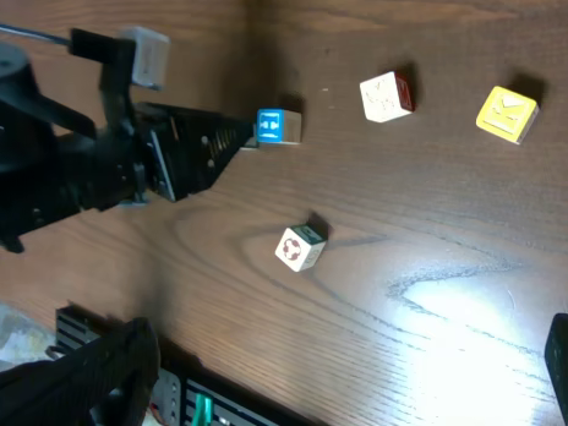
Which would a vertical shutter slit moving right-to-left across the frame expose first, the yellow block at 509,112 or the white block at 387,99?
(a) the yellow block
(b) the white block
a

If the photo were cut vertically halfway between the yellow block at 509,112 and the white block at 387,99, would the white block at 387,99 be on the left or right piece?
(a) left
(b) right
a

